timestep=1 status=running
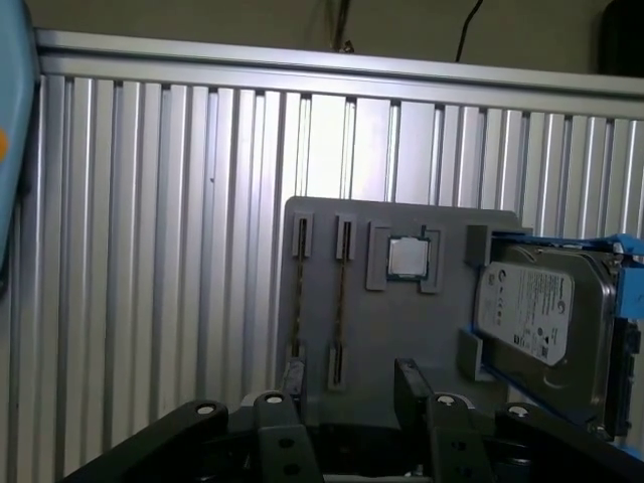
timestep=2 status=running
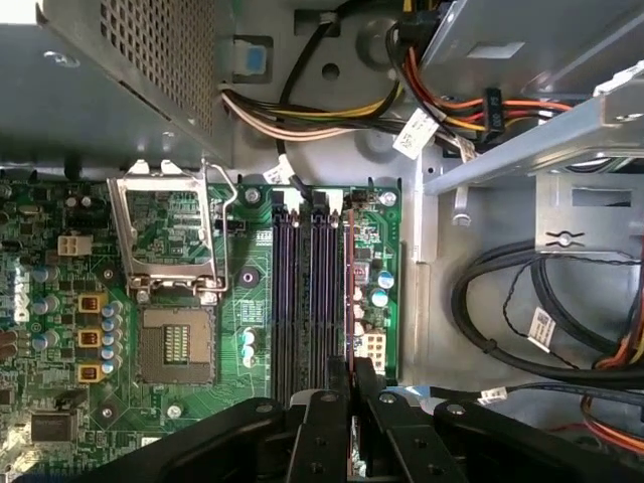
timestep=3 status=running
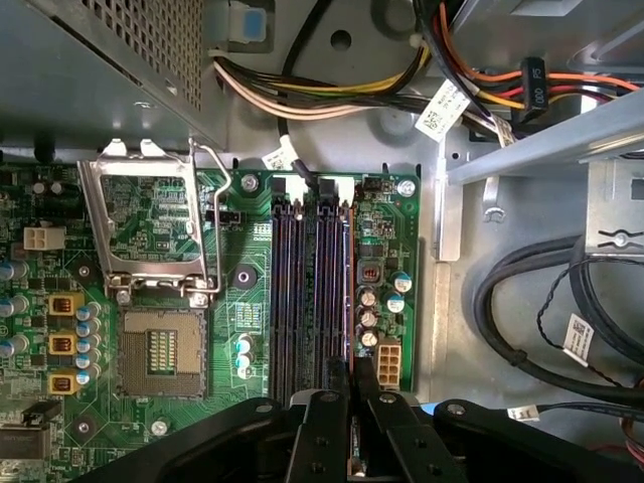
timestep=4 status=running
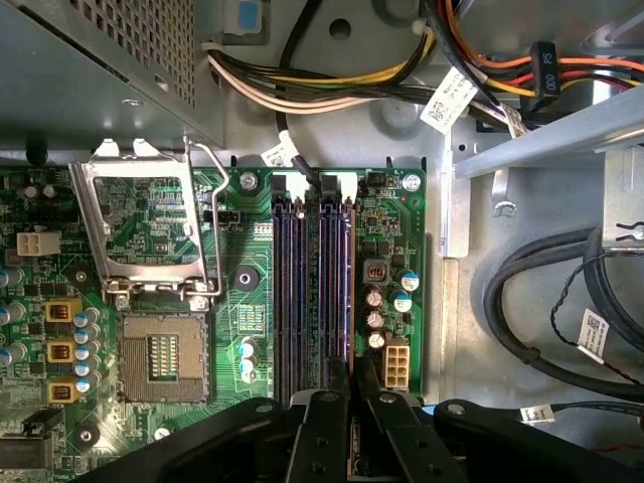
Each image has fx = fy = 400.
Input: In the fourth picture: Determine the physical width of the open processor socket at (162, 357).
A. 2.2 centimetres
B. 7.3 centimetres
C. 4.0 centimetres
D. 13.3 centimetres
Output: C.
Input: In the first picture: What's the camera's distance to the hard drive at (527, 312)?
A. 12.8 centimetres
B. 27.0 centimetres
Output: B.
